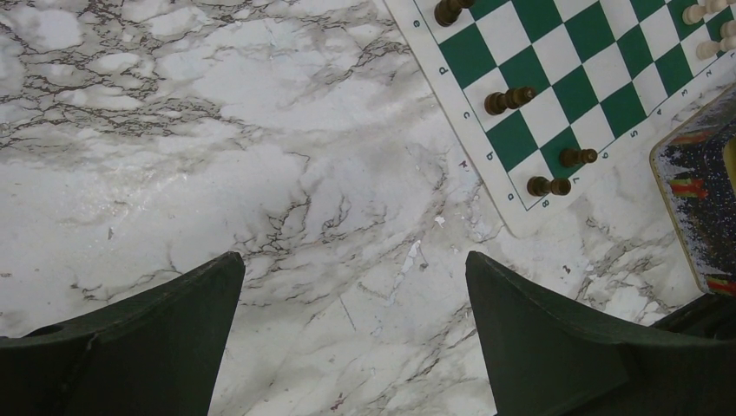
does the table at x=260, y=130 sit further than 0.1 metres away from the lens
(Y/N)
Y
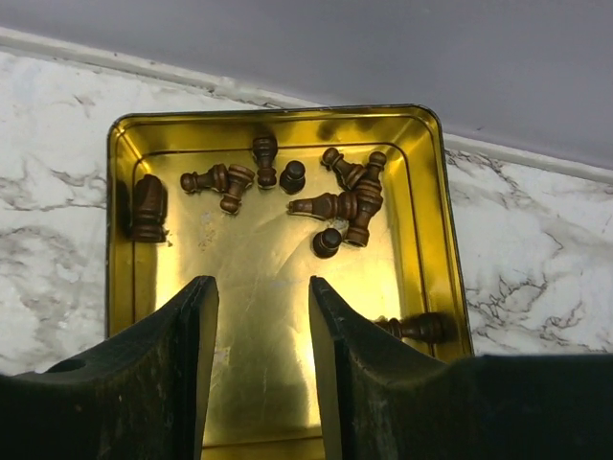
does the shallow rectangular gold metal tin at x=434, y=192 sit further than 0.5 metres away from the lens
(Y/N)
N
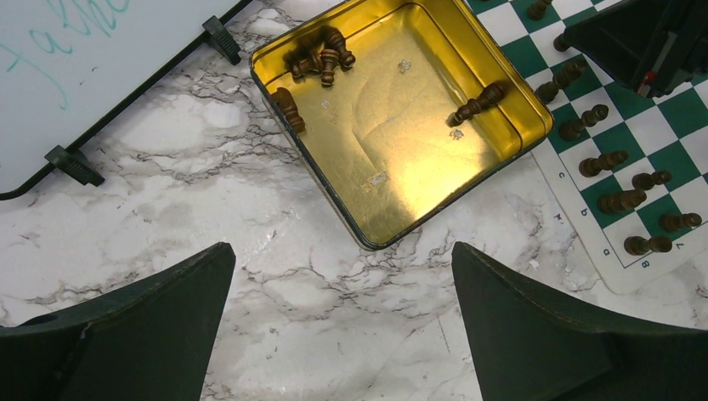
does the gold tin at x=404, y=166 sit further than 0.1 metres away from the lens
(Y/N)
Y
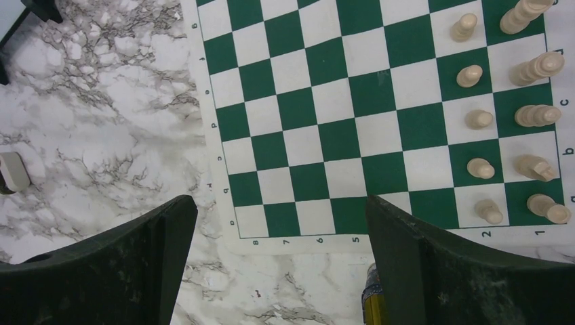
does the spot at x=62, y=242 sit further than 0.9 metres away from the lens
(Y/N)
N
